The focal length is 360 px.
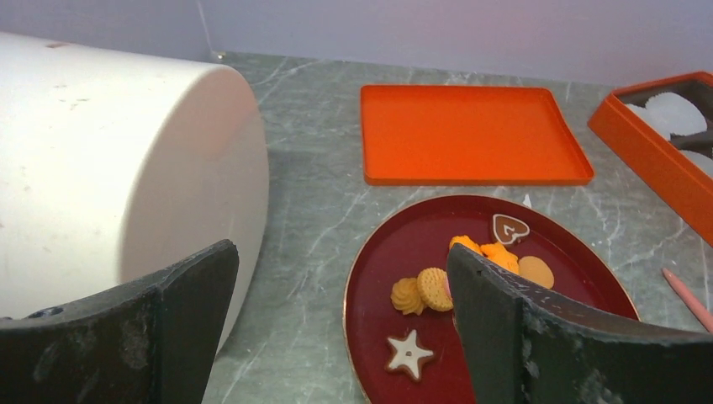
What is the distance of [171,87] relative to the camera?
21.3 centimetres

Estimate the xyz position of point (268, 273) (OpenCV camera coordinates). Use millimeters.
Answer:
(-98, 78, 409)

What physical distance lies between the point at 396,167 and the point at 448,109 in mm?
157

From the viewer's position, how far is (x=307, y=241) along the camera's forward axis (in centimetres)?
43.5

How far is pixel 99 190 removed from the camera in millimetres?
175

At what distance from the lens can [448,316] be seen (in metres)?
0.38

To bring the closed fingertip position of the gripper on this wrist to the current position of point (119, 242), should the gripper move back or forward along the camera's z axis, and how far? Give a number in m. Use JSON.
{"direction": "forward", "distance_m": 0.023}

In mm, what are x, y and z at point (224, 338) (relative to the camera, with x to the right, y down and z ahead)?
(-121, 123, 331)

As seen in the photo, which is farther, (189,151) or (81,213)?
(189,151)

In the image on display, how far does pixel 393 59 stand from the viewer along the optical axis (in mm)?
652

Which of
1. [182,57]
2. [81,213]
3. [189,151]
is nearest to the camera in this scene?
[81,213]

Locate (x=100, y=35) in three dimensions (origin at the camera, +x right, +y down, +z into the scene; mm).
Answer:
(-284, -187, 399)

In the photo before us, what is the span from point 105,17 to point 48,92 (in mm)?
276

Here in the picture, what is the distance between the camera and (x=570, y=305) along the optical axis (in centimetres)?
8.4

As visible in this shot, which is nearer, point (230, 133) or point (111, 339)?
point (111, 339)

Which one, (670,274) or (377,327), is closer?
(377,327)

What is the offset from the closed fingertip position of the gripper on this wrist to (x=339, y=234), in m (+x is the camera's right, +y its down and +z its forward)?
(-0.014, 0.019, 0.293)

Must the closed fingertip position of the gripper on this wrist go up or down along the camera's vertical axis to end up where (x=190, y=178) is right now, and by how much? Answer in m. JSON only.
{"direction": "up", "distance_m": 0.034}

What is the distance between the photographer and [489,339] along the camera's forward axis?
102mm

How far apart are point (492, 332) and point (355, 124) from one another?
48.9 cm

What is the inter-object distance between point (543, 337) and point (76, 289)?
7.95 inches

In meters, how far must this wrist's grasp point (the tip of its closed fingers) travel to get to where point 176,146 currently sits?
0.12

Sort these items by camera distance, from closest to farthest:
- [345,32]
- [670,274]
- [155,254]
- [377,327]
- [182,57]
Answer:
[155,254] < [377,327] < [670,274] < [182,57] < [345,32]

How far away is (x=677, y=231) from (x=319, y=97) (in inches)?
21.09

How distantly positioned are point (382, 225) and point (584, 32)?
48.3 cm

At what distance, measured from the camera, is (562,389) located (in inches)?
2.62

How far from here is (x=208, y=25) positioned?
2.094 feet
